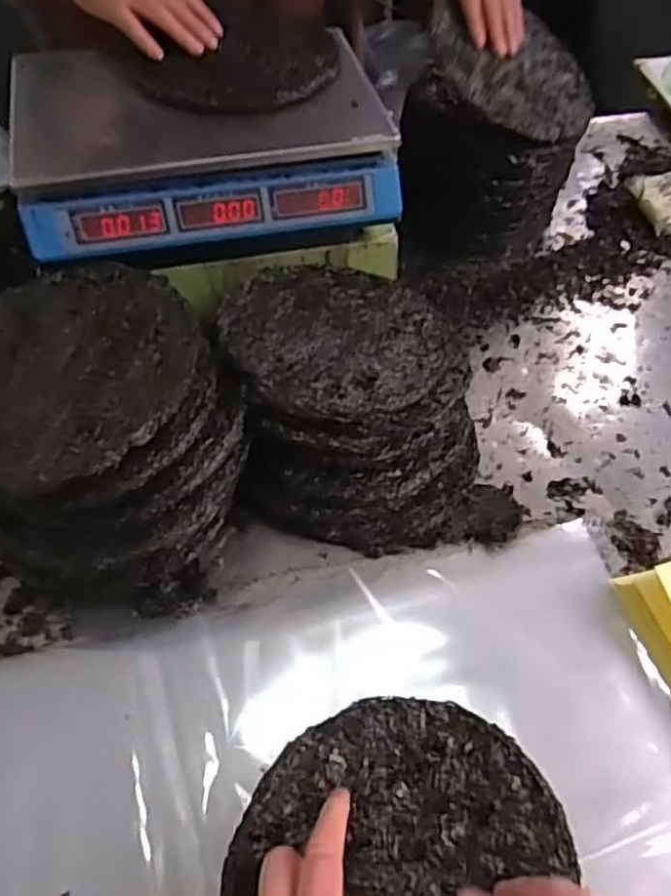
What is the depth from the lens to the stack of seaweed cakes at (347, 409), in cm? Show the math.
Edge pixels: (351, 269), (351, 549)
Physical span across the line of sight ≈ 25.0 cm
Span in the image = 549 - 269 = 280 px
Focal length ≈ 670 px
Distance = focal length * physical span / span in the image = 670 * 25.0 / 280 = 59.8 cm
